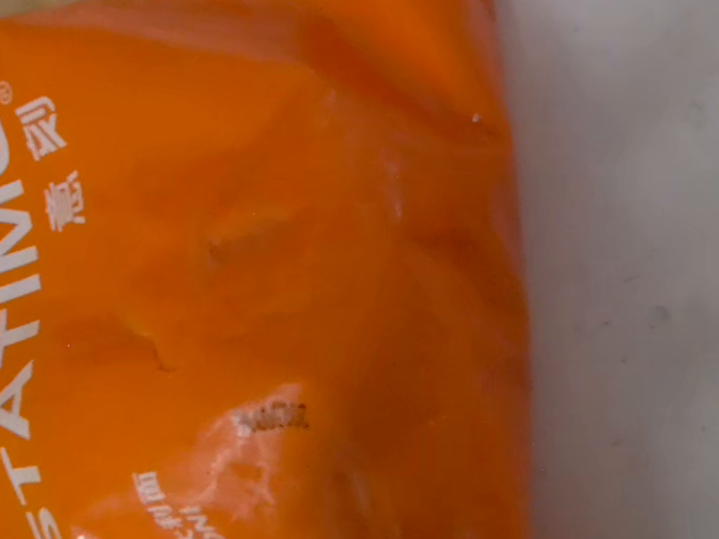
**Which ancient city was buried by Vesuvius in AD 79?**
Pompeii was buried by the eruption of Vesuvius in AD 79.

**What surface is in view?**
A pale greyish-white surface

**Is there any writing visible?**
Yes, there is writing visible.

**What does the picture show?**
A close-up of a shiny orange plastic package with white Latin and Chinese lettering, next to a pale greyish-white surface.

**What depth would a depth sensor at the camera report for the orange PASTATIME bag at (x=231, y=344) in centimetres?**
Around 12.7 centimeters.

